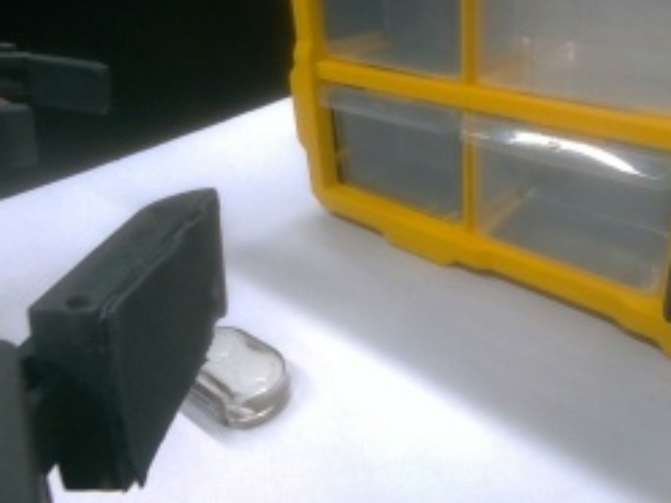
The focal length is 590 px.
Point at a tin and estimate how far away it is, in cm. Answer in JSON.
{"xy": [237, 382], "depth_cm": 28.1}
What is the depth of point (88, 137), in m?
0.562
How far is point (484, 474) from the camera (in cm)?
24.7
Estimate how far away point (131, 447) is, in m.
0.066
